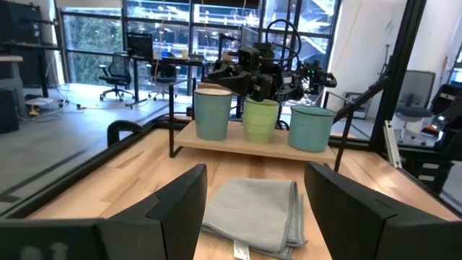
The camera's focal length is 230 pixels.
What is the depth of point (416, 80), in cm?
339.4
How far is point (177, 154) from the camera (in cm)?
60.7
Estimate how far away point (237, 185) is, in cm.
44.4
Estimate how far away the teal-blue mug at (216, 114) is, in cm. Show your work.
Physical size ≈ 8.4 cm
Edge pixels: (195, 114), (229, 114)
Size in the image = 229 − 195 = 34 px
Depth = focal length × physical size ÷ size in the image = 230 × 8.4 ÷ 34 = 56.8 cm
